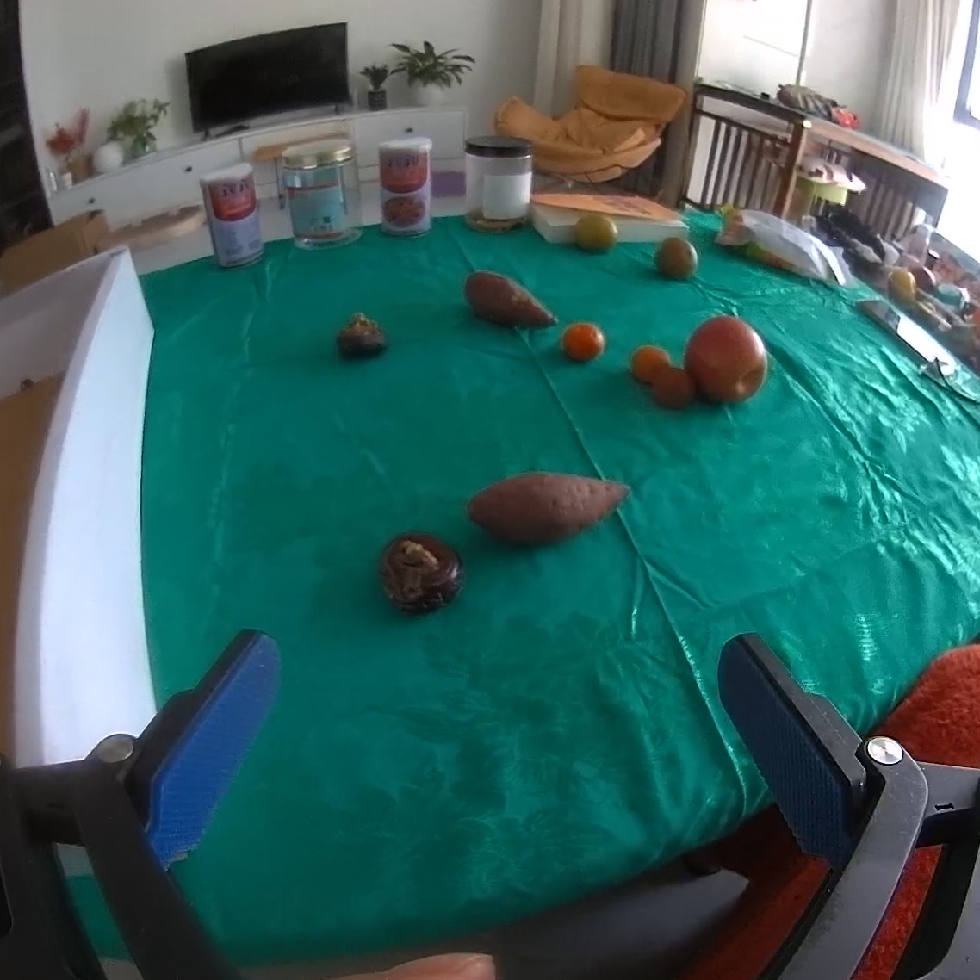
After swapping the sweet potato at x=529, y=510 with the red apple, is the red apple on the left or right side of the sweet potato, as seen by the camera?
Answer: left
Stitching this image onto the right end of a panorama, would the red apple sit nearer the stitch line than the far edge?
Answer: no
